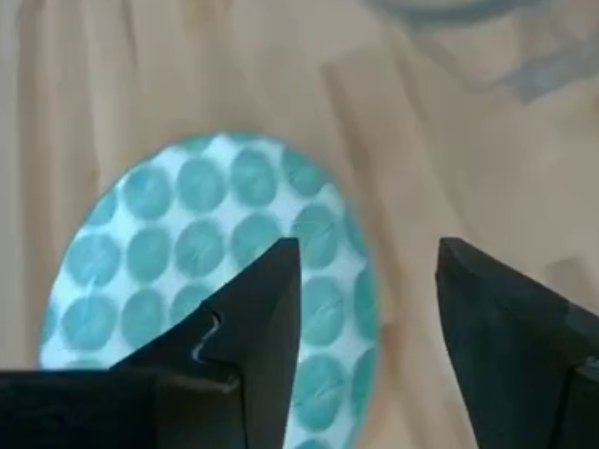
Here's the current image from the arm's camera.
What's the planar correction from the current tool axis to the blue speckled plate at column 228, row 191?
7.2 cm to the left / 5.8 cm down.

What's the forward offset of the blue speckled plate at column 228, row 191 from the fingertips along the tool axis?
Roughly 17.8 cm.

